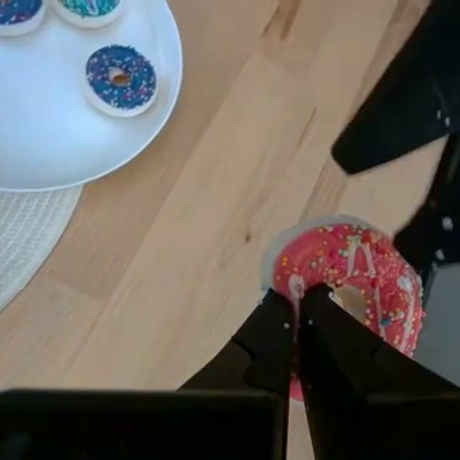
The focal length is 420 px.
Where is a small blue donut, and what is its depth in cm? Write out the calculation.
Location: (127, 96)
Edge pixels: (106, 46), (137, 107)
Size in pixels = √((137 − 106)² + (107 − 46)²) = 68 px
Actual size ≈ 4.7 cm
Depth = focal length × actual size ÷ size in pixels = 420 × 4.7 ÷ 68 = 29.0 cm
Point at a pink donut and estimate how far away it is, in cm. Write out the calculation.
Location: (334, 251)
Edge pixels: (278, 240), (420, 304)
Size in pixels = √((420 − 278)² + (304 − 240)²) = 156 px
Actual size ≈ 4.1 cm
Depth = focal length × actual size ÷ size in pixels = 420 × 4.1 ÷ 156 = 11.0 cm
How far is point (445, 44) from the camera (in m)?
0.107
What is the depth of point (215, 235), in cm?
29.6
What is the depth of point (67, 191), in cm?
27.2
